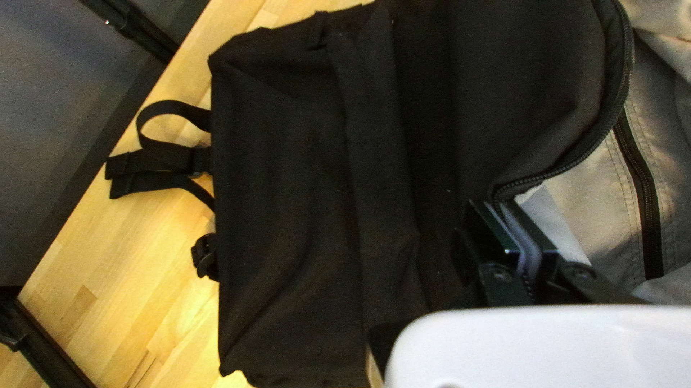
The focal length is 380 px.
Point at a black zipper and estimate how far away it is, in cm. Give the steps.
Location: (641, 175)
Opposite edges: (624, 114), (660, 276)
Size in the image = sqrt((660 - 624)^2 + (276 - 114)^2) = 166 px
Real size ≈ 12.3 cm
Depth = focal length * real size / size in the image = 380 * 12.3 / 166 = 28.2 cm
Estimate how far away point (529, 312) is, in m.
0.081
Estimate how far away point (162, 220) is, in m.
0.415
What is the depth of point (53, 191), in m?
0.565
